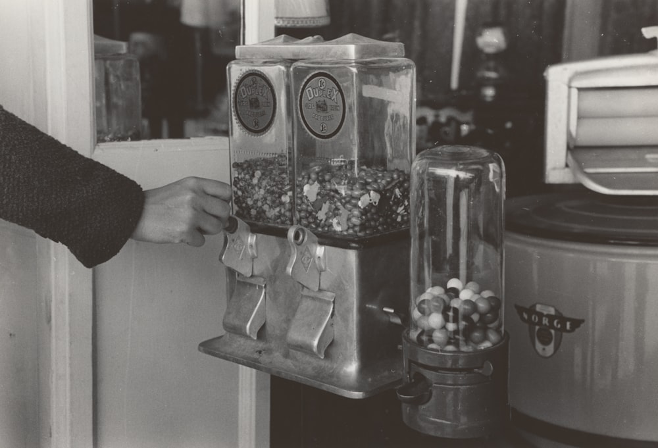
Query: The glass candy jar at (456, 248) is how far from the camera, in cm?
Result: ~136.5 centimeters
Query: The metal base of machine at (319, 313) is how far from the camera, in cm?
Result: ~137.2 centimeters
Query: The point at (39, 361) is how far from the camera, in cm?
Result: ~162.7 centimeters
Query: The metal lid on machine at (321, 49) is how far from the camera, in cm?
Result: ~138.2 centimeters
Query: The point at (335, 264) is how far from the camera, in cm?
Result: ~135.9 centimeters
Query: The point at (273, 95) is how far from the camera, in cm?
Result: ~144.6 centimeters
